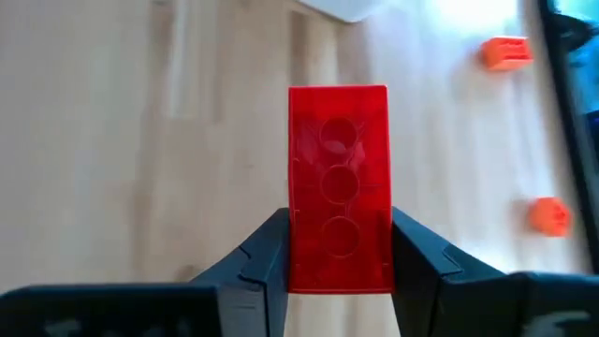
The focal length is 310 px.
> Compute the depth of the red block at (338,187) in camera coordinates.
roughly 93 mm
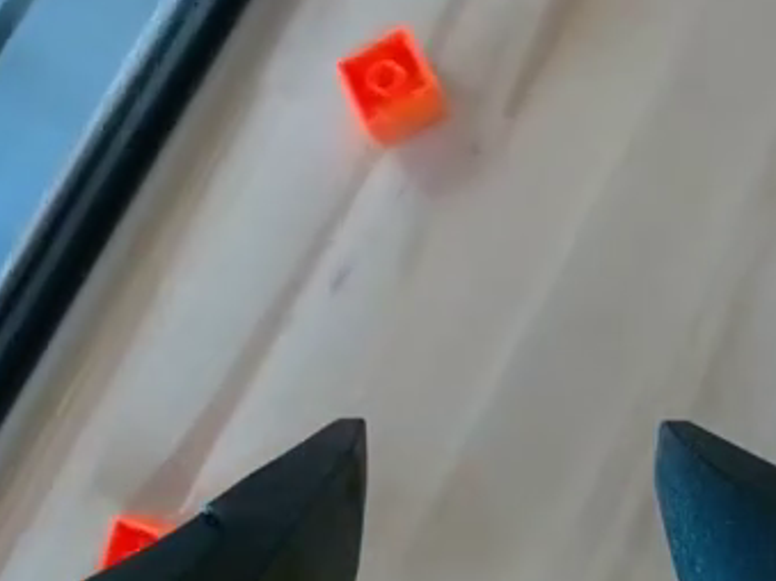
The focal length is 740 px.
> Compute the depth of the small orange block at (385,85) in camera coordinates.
roughly 281 mm
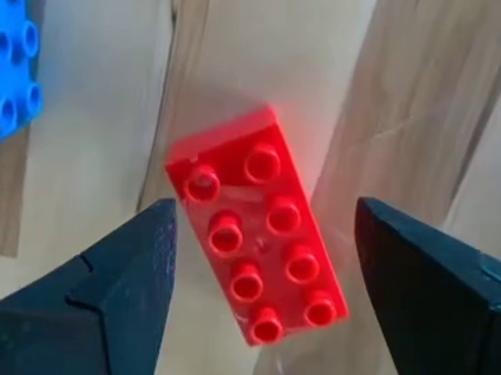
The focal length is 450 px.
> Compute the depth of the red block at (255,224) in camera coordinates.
roughly 122 mm
